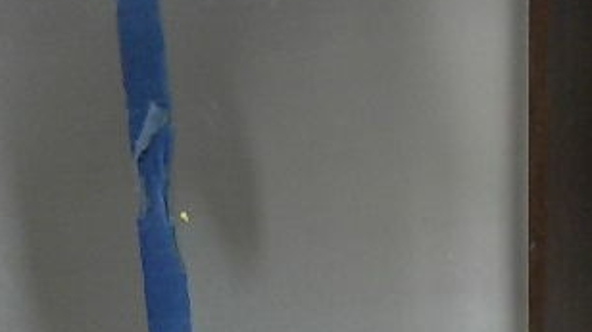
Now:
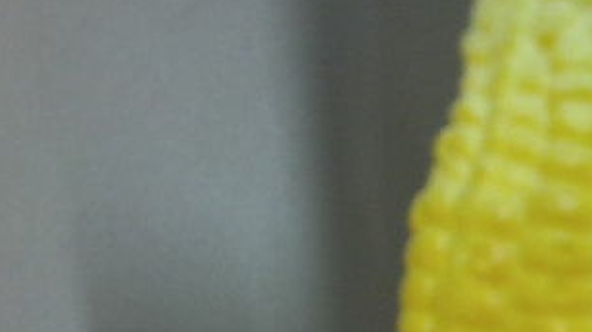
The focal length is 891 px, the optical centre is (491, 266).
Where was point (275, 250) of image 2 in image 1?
out of view
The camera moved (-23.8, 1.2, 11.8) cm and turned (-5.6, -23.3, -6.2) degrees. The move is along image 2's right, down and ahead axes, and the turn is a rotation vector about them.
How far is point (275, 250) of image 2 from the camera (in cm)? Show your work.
Same point in image 1: out of view, so can't triangulate
Estimated depth ≈ 12.6 cm
